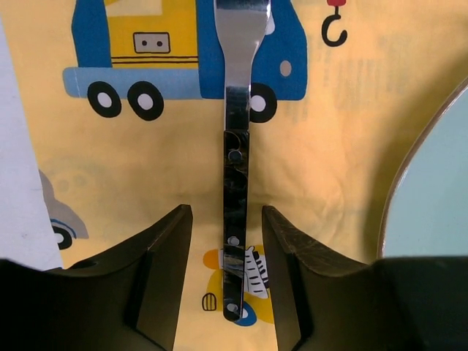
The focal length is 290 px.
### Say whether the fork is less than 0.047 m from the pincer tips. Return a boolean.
false

